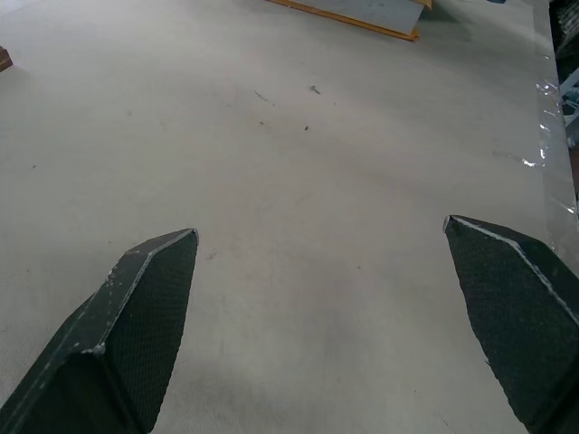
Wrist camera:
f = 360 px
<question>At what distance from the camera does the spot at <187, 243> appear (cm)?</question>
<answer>9.2 cm.</answer>
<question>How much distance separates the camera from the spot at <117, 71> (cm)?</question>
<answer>19.0 cm.</answer>
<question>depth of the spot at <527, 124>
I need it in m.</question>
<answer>0.234 m.</answer>
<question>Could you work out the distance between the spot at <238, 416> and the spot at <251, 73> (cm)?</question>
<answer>18.2 cm.</answer>
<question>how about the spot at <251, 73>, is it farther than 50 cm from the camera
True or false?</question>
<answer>False.</answer>
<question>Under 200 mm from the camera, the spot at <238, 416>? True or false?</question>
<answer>True.</answer>
